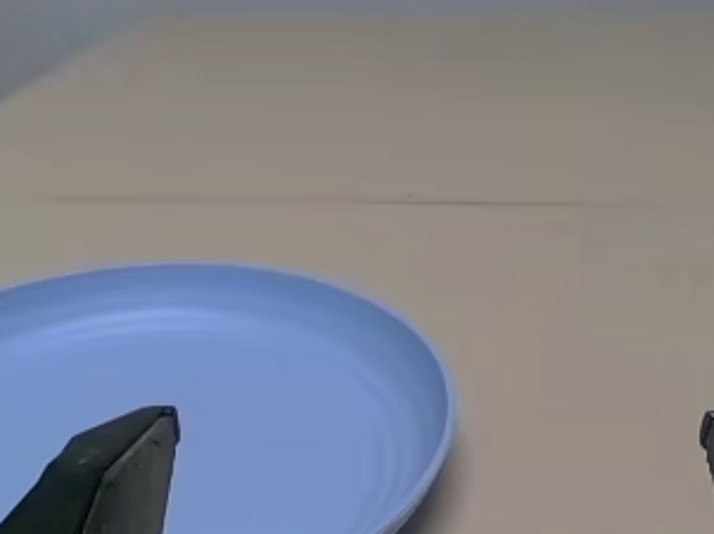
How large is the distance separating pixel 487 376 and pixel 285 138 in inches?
12.40

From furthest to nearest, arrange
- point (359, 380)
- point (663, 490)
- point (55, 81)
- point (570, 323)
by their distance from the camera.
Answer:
point (55, 81)
point (570, 323)
point (359, 380)
point (663, 490)

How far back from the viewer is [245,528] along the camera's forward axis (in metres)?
0.240

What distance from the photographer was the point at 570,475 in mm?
268

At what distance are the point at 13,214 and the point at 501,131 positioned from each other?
302 mm

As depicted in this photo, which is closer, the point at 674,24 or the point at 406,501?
the point at 406,501

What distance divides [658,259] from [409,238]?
0.113 m

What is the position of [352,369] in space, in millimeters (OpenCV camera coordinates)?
(-2, 33, 302)

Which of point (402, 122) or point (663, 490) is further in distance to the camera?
point (402, 122)

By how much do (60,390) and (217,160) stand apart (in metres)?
0.277

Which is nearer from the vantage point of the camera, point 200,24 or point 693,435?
point 693,435

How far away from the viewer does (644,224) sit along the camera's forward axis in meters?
0.450

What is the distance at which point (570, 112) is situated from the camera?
0.641 meters

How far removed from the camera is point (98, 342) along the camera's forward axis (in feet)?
1.087

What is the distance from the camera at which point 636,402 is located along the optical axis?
30.4cm

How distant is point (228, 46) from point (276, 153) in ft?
1.189

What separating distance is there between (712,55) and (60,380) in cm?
67.5

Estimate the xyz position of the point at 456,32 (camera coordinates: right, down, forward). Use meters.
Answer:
(0.097, -0.229, 0.928)

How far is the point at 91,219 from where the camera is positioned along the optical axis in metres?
0.477

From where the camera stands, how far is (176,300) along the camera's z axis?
0.345 metres

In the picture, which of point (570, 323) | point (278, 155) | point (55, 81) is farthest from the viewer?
point (55, 81)

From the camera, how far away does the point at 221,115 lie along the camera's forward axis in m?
0.660

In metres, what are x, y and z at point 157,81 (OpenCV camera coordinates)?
(-0.163, -0.151, 0.771)
